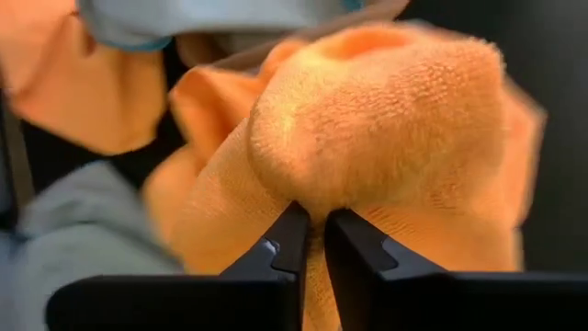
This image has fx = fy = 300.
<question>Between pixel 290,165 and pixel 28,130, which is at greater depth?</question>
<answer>pixel 28,130</answer>
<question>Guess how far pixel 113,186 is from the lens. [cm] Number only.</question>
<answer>28.2</answer>
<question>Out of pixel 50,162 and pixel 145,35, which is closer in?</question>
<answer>pixel 145,35</answer>
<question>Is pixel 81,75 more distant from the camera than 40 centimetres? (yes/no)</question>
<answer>No</answer>
